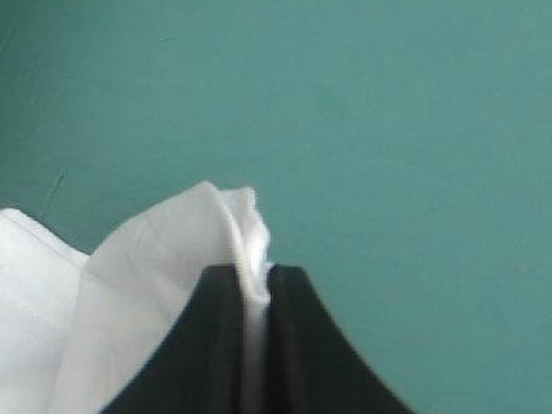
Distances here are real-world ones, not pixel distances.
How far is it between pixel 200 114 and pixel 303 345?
159 mm

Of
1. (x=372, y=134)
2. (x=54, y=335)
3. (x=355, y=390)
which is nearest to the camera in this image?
(x=355, y=390)

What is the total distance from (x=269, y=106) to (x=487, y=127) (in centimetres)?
8.0

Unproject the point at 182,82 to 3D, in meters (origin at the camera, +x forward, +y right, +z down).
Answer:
(0.242, -0.033, -0.044)

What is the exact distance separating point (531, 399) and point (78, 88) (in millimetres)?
187

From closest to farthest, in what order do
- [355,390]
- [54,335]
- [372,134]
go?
[355,390] → [54,335] → [372,134]

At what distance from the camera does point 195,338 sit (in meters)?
0.094

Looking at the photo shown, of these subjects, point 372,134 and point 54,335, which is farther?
point 372,134

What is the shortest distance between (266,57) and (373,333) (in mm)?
103

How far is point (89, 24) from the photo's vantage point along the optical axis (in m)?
0.239

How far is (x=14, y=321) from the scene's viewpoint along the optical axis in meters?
0.212

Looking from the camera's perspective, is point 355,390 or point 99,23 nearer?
point 355,390

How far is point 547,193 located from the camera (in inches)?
10.10

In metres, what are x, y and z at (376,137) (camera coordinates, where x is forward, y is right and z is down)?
(0.250, 0.036, -0.025)

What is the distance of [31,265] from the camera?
0.219m

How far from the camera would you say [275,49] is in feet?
0.814

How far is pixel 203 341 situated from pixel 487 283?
6.99 inches

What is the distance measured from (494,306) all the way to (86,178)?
14.7cm

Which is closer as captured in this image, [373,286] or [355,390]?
[355,390]

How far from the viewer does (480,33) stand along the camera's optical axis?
0.259 metres

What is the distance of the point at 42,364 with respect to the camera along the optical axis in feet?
0.695

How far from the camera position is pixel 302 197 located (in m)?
0.244

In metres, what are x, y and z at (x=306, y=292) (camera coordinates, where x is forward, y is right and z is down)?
(0.111, 0.005, 0.013)
